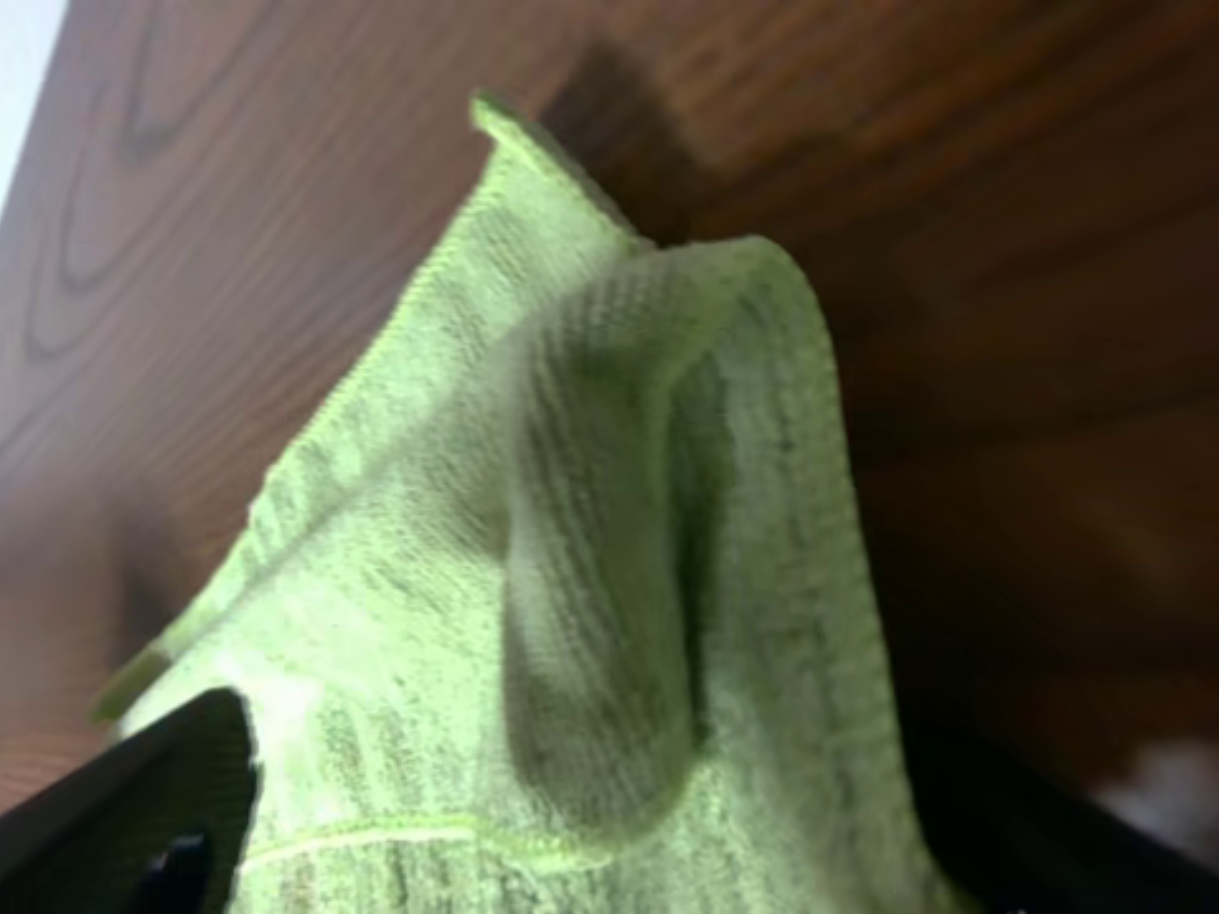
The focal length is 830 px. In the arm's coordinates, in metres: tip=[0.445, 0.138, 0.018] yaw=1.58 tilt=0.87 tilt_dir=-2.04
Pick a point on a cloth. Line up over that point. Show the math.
Cloth: at (532, 618)
Where the gripper would land: (559, 755)
Error right in the image: about 0.005 m, ignoring height (the point only appears left of the landing spot because of the viewpoint)
Error up in the image: about 0.019 m
Image right, in the arm's axes = (cos(yaw), sin(yaw)) = (cos(1.58), sin(1.58)) = (-0.009, 1.000)
Image up, in the arm's axes = (-sin(yaw), cos(yaw)) = (-1.000, -0.009)
Move = error right * image right + error up * image up = 0.005 * (-0.009, 1.000) + 0.019 * (-1.000, -0.009) = (-0.019, 0.005) m
Goal = tip + move = (0.445, 0.138) + (-0.019, 0.005) = (0.426, 0.143) m
Distance to move = sqrt((-0.019)^2 + 0.005^2) = 0.01965 m
Lined up before moving (within 0.02 m)? 0.01965 < 0.02, so yes
